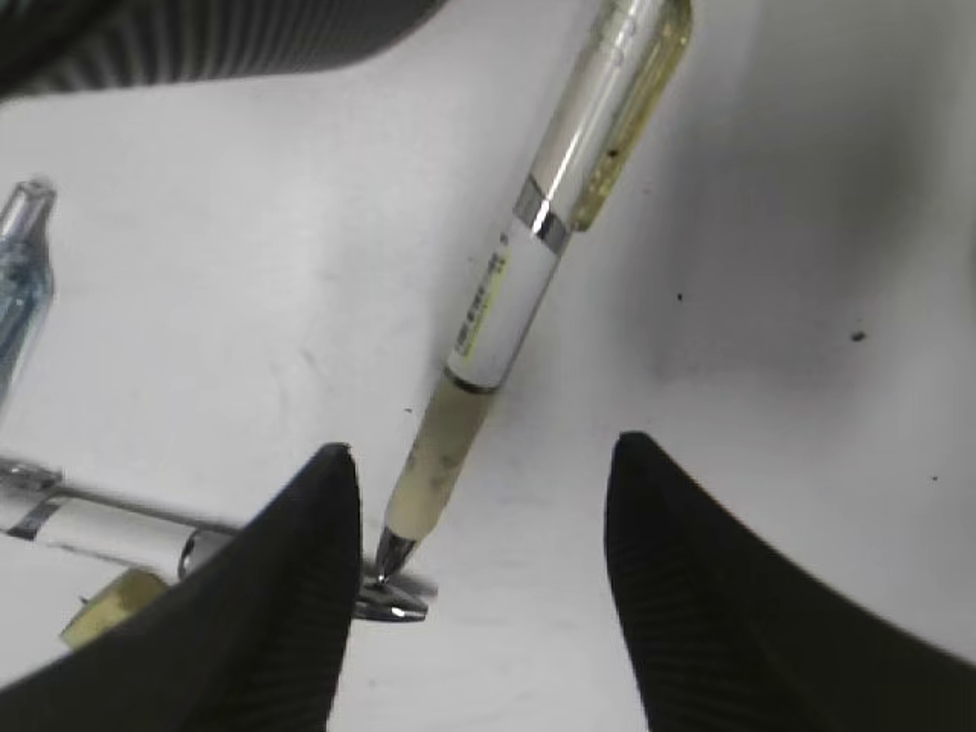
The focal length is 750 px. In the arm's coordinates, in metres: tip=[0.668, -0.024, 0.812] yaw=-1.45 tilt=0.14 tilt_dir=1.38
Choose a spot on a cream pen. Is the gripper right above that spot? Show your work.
Cream pen: pixel (534, 290)
Where the gripper would land: (503, 399)
Error right in the picture ≈ 0.006 m
Error up in the picture ≈ 0.023 m
Picture right, in the arm's axes = (cos(yaw), sin(yaw)) = (cos(-1.45), sin(-1.45)) = (0.121, -0.993)
Picture up, in the arm's axes = (-sin(yaw), cos(yaw)) = (0.993, 0.121)
Move = error right × picture right + error up × picture up = 0.006 × (0.121, -0.993) + 0.023 × (0.993, 0.121) = (0.024, -0.003) m
Goal = tip + move = (0.668, -0.024) + (0.024, -0.003) = (0.692, -0.027) m
Distance to move = √(0.024² + (-0.003)²) = 0.024 m
Lined up (within 0.02 m)? 0.024 ≥ 0.02, so no
